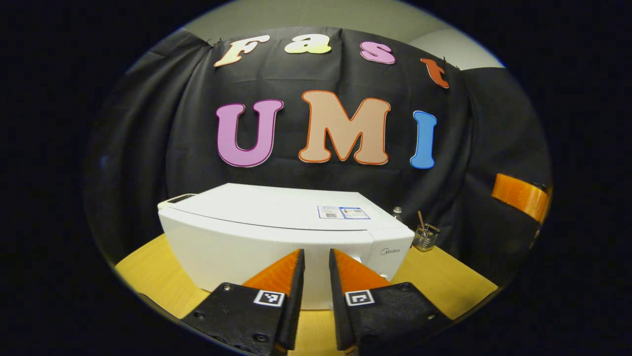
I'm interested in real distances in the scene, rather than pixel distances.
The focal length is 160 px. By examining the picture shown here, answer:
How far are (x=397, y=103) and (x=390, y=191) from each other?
0.413 m

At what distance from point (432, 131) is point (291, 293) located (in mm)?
776

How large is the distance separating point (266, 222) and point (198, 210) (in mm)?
124

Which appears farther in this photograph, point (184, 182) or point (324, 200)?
point (184, 182)

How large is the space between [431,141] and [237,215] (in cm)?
74.8

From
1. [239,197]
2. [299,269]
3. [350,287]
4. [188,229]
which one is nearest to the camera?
[350,287]

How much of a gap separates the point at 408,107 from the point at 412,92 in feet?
0.358

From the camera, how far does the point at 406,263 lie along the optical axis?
392 mm

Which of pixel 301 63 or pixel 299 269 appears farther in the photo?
pixel 301 63

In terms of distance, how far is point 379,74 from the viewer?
486 mm

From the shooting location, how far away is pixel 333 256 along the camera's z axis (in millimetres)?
137

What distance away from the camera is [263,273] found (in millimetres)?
98

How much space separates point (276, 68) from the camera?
49.0cm

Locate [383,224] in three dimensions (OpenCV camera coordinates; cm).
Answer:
(10.5, 7.6, 22.0)

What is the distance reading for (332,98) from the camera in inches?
19.40

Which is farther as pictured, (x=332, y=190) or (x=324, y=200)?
(x=332, y=190)

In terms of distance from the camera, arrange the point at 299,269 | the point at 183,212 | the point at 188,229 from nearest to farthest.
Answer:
1. the point at 299,269
2. the point at 188,229
3. the point at 183,212

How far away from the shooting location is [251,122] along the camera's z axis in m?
0.523

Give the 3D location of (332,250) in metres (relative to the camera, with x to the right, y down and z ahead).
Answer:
(0.018, 0.085, 0.154)

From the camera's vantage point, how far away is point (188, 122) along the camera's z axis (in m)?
0.512

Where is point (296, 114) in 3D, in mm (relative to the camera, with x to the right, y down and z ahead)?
(-67, -265, 509)

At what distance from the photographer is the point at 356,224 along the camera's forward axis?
220 mm

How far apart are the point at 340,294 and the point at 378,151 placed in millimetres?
552
